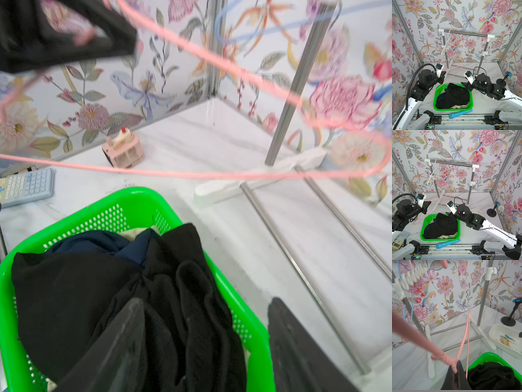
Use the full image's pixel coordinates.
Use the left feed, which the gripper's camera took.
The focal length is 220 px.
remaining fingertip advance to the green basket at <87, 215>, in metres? The green basket at <87, 215>: 0.256 metres.
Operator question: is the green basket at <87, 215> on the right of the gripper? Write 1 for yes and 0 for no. 0
